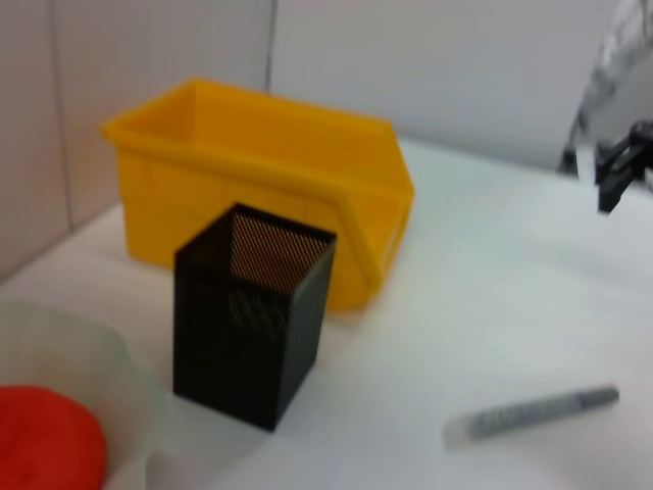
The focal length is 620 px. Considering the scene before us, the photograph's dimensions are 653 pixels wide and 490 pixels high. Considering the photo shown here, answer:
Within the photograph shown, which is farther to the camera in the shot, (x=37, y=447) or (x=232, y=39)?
(x=232, y=39)

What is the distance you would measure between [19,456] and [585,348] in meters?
0.39

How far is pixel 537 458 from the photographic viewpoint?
38.1cm

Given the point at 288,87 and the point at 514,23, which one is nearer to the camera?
the point at 514,23

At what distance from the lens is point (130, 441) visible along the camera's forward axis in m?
0.32

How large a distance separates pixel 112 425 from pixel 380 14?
61.2 centimetres

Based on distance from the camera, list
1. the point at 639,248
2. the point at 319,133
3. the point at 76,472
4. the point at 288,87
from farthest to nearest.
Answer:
the point at 288,87, the point at 639,248, the point at 319,133, the point at 76,472

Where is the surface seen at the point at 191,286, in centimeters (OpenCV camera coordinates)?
(-6.9, 2.1, 33.5)

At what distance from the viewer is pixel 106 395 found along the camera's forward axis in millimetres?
341

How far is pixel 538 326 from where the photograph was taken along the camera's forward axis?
0.50m

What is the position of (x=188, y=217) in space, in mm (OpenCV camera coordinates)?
(-97, -22, 461)

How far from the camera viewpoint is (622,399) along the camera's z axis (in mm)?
435

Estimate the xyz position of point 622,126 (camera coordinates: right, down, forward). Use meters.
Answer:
(1.140, -0.458, 2.363)

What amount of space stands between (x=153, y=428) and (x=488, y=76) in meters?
0.62

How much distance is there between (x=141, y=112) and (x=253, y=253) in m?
0.16

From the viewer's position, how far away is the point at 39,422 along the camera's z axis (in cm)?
30.0

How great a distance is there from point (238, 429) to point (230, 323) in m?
0.08

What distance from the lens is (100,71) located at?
0.51m

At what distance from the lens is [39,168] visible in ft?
1.55

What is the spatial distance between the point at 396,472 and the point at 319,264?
128 millimetres

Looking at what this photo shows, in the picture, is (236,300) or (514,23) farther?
(514,23)

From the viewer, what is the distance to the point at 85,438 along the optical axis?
0.30 meters

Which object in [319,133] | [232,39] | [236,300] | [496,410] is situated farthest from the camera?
[232,39]
